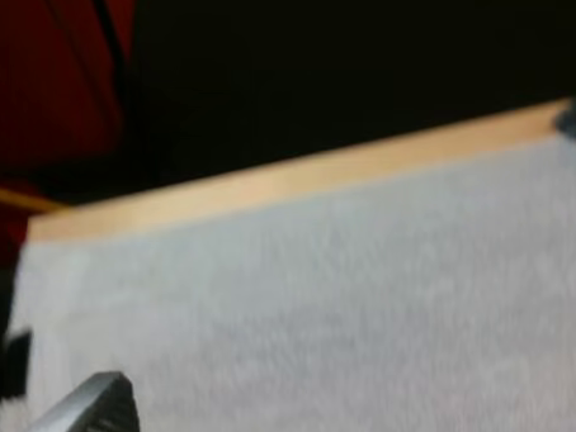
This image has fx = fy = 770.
Input: Need the farther of point <575, 364> and point <321, 117> from the camera.
Output: point <321, 117>
Input: How much is the distance from point <475, 91> to point <525, 383>? (in millimeters) Digits only.
Output: 430
Input: Assess if point <156, 398> is at a larger distance from the camera than point <61, 279>.
Output: nope
Input: Check whether the distance from the camera to point <525, 383> is below 800 millimeters.
Output: yep
Input: i need the depth for point <555, 365>
(in millimeters) Digits only.
Output: 569
Input: How far is point <475, 91> from me, looking through this camera? (in millimeters) Digits only.
Output: 895
